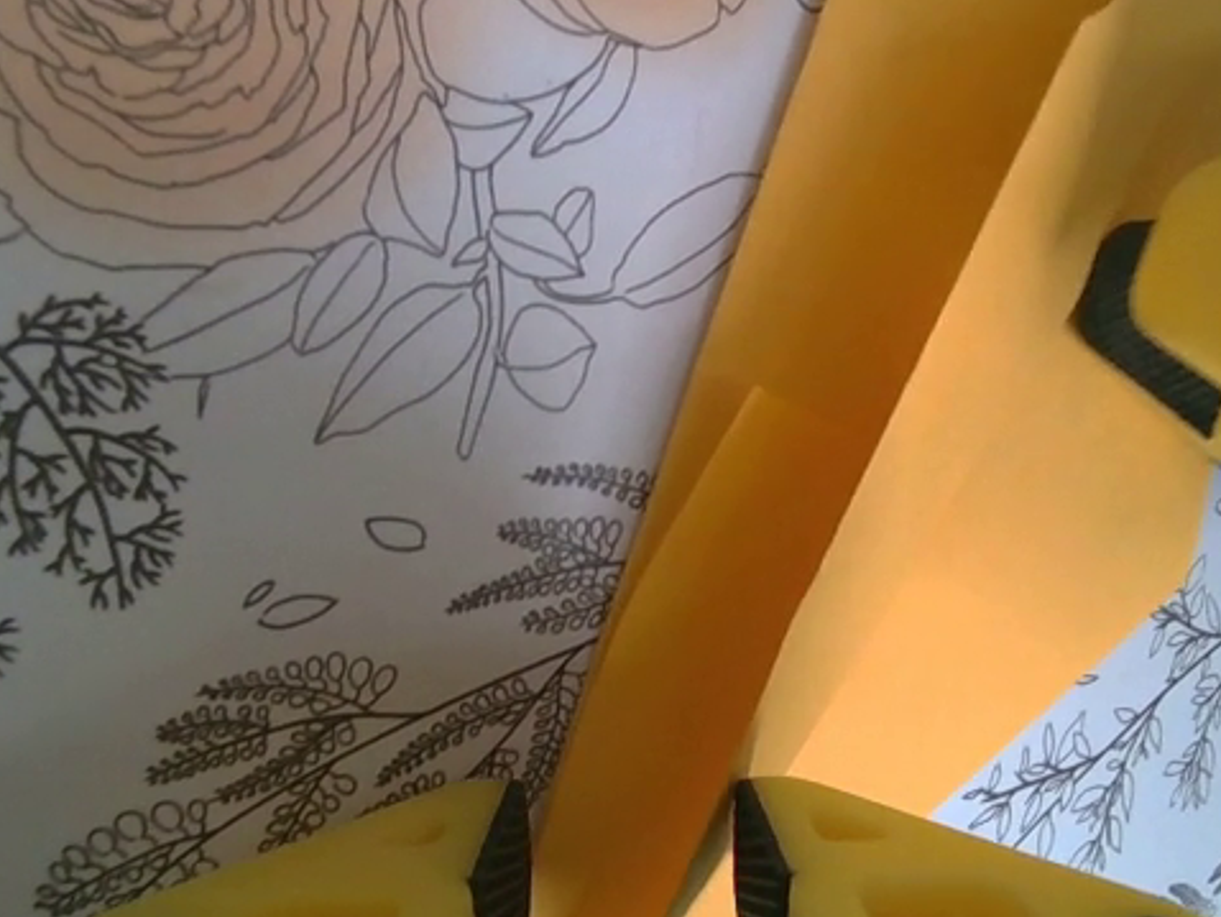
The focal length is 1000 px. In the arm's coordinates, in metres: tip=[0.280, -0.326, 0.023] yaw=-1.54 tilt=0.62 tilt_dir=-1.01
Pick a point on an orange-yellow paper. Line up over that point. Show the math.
Orange-yellow paper: at (1023, 512)
Spot straight below the gripper: (605, 797)
Error right in the picture ≈ 0.062 m
Error up in the picture ≈ 0.021 m
Picture right, in the arm's axes = (cos(yaw), sin(yaw)) = (cos(-1.54), sin(-1.54)) = (0.031, -1.000)
Picture up, in the arm's axes = (-sin(yaw), cos(yaw)) = (1.000, 0.031)
Move = error right * picture right + error up * picture up = 0.062 * (0.031, -1.000) + 0.021 * (1.000, 0.031) = (0.023, -0.061) m
New position = tip + move = (0.280, -0.326) + (0.023, -0.061) = (0.303, -0.387) m
Length of the move = sqrt(0.023^2 + (-0.061)^2) = 0.065 m
Lined up to begin with (within 0.02 m)? 0.065 >= 0.02, so no
